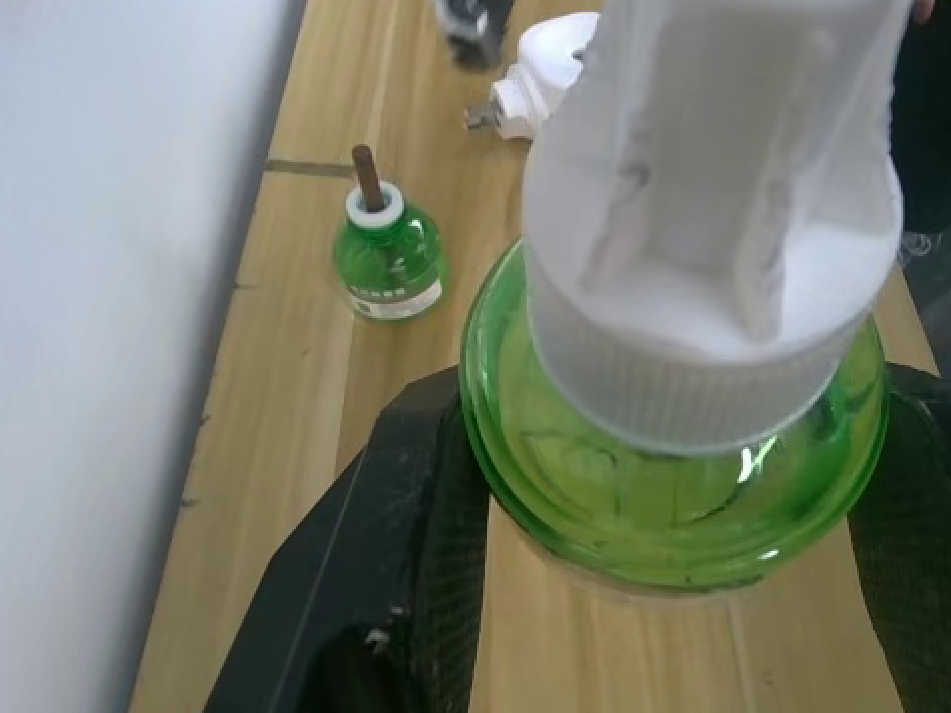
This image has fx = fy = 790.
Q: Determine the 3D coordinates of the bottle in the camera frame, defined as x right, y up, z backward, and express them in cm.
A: (-8.0, 2.2, -30.8)
